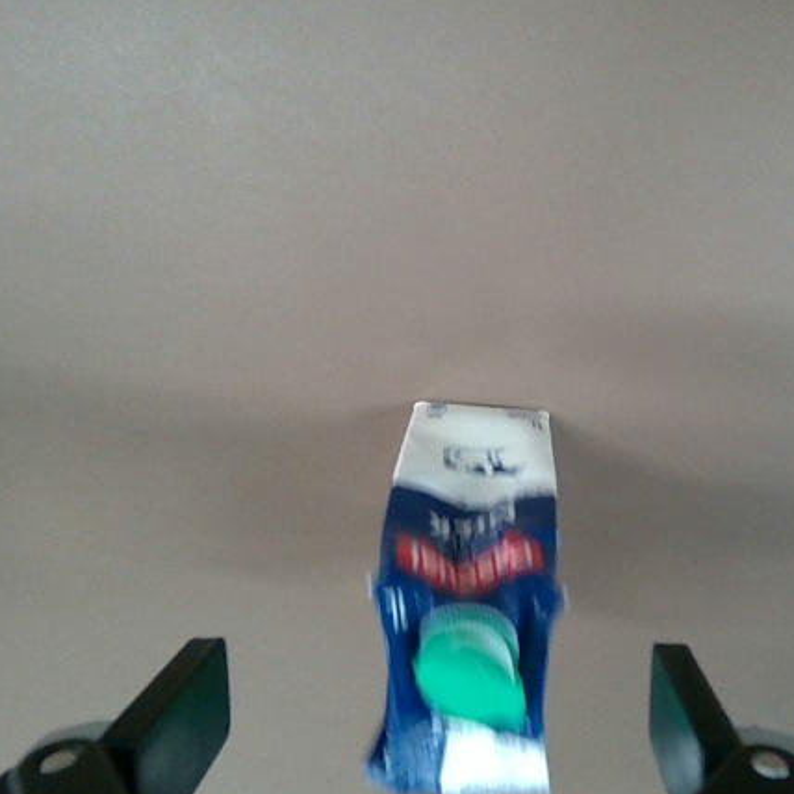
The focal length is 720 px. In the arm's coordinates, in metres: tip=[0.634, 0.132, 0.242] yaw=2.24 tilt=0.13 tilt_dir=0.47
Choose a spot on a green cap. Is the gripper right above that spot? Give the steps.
Green cap: pixel (468, 672)
Where the gripper would land: (479, 419)
Offset right in the image ≈ 0.002 m
Offset up in the image ≈ -0.032 m
Image right, in the arm's axes = (cos(yaw), sin(yaw)) = (cos(2.24), sin(2.24)) = (-0.620, 0.784)
Image up, in the arm's axes = (-sin(yaw), cos(yaw)) = (-0.784, -0.620)
Move = offset right × image right + offset up × image up = 0.002 × (-0.620, 0.784) + (-0.032) × (-0.784, -0.620) = (0.024, 0.021) m
Goal = tip + move = (0.634, 0.132) + (0.024, 0.021) = (0.658, 0.153) m
Length of the move = √(0.024² + 0.021²) = 0.032 m
Lined up (within 0.02 m)? 0.032 ≥ 0.02, so no
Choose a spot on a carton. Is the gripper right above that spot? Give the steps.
Carton: pixel (462, 585)
Where the gripper would land: (479, 419)
Offset right in the image ≈ -0.001 m
Offset up in the image ≈ -0.017 m
Image right, in the arm's axes = (cos(yaw), sin(yaw)) = (cos(2.24), sin(2.24)) = (-0.620, 0.784)
Image up, in the arm's axes = (-sin(yaw), cos(yaw)) = (-0.784, -0.620)
Move = offset right × image right + offset up × image up = -0.001 × (-0.620, 0.784) + (-0.017) × (-0.784, -0.620) = (0.014, 0.010) m
Goal = tip + move = (0.634, 0.132) + (0.014, 0.010) = (0.648, 0.142) m
Length of the move = √(0.014² + 0.010²) = 0.017 m
Lined up (within 0.02 m)? 0.017 < 0.02, so yes
